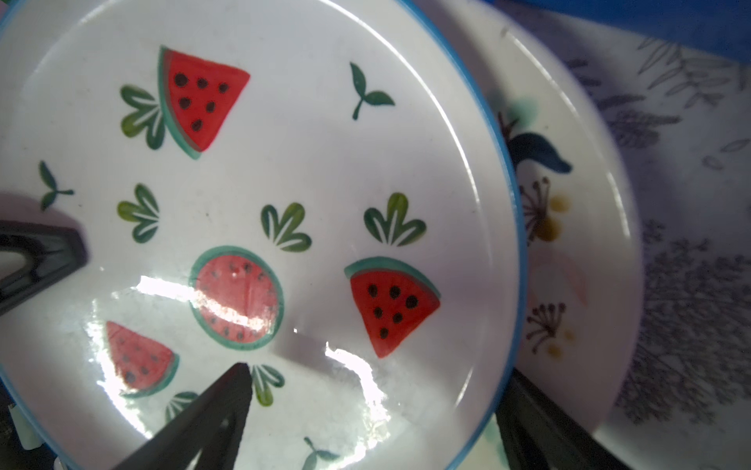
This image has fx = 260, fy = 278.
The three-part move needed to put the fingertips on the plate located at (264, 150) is 3.8 centimeters left, 6.8 centimeters up and 3.8 centimeters forward.
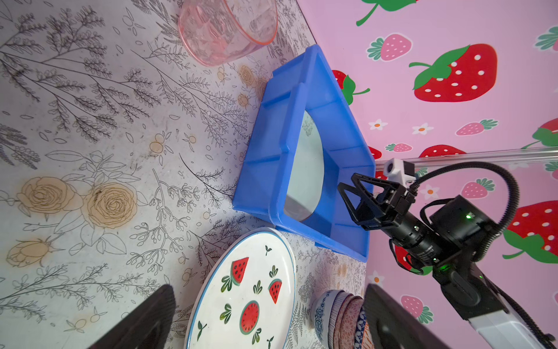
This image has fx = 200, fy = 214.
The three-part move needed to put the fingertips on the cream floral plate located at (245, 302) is 3.4 centimeters left, 17.1 centimeters down and 11.2 centimeters forward.
